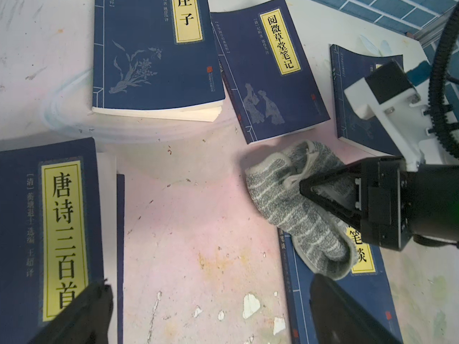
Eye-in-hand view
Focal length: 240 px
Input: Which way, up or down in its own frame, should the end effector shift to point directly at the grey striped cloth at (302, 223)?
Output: Move the gripper down.
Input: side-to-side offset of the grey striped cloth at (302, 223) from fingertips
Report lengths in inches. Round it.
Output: Estimate: 4 inches to the right.
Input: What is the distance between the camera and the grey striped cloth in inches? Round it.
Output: The depth is 10 inches.
